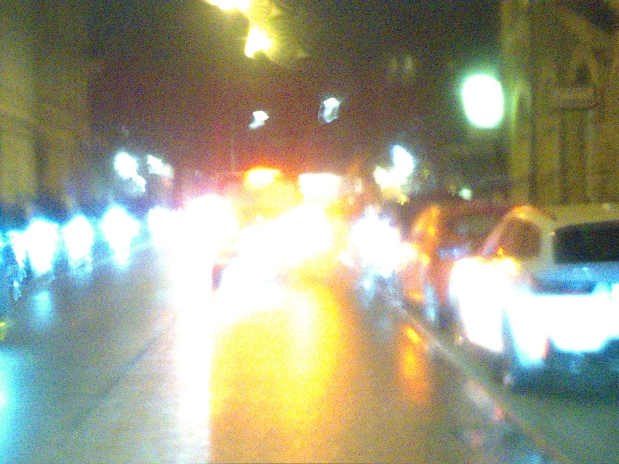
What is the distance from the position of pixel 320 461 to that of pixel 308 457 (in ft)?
0.67

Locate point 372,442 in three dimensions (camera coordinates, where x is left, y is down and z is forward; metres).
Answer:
(-0.41, 1.38, 8.77)

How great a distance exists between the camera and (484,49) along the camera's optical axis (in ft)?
153

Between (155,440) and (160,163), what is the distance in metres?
57.0

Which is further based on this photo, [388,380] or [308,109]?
[308,109]

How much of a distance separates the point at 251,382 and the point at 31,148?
37959 millimetres

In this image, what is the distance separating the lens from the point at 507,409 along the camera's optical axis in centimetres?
1002

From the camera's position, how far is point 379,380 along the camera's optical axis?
38.7 feet

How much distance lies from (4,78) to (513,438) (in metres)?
37.6

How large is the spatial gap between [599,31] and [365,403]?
1321 cm

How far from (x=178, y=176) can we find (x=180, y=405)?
55500 mm

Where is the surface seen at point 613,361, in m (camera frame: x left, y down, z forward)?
(-2.29, 0.97, 10.00)

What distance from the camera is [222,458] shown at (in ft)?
26.6

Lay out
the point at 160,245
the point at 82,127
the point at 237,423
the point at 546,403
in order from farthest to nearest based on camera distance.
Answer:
the point at 82,127 > the point at 160,245 > the point at 546,403 > the point at 237,423

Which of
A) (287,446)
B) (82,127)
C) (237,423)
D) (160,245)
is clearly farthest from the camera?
(82,127)

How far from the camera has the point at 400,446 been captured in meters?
8.84

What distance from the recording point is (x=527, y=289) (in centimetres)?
1040

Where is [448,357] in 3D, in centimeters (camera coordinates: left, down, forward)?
(-136, 122, 1299)

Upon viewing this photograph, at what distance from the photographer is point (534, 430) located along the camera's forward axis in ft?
31.9

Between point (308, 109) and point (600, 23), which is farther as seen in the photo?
point (308, 109)

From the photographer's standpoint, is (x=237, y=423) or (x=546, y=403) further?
(x=546, y=403)

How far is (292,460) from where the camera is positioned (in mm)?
8132

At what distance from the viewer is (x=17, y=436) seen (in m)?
9.12
